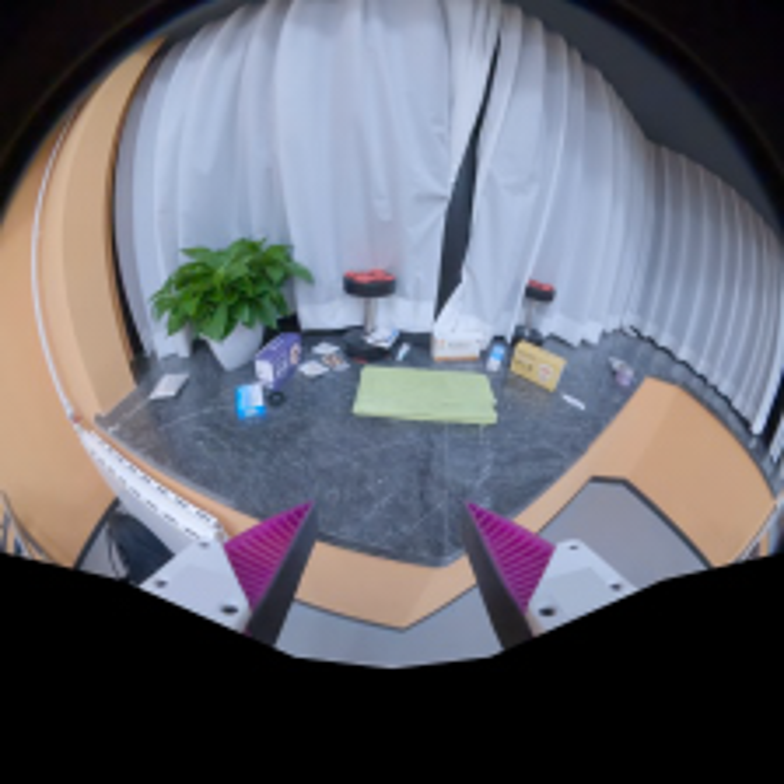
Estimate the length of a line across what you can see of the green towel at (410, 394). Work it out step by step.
Physical size ≈ 37.2 cm
Edges: (358, 391), (495, 399)
Size in the image = √((495 - 358)² + (399 - 391)²) = 137 px
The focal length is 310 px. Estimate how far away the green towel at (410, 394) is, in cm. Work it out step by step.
Depth = focal length · physical size / size in the image = 310 · 37.2 / 137 = 84.2 cm
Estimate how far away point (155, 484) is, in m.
0.604
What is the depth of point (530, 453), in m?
0.674
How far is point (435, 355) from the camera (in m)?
1.004
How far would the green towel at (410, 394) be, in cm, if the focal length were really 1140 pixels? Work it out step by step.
Depth = focal length · physical size / size in the image = 1140 · 37.2 / 137 = 309.5 cm
